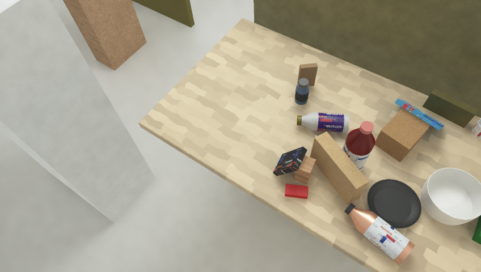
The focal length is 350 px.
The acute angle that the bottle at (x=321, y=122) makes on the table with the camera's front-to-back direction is 79°.
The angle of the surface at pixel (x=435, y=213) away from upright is 5°.
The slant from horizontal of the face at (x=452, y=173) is 87°.
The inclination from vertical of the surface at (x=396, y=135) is 90°.
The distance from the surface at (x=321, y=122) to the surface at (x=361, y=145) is 8 inches.
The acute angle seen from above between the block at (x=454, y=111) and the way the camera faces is 45°.
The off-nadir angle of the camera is 32°.
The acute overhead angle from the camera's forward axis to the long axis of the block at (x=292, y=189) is 76°.
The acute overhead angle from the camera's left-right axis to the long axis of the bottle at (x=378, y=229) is 45°.
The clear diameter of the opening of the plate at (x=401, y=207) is 5 inches.
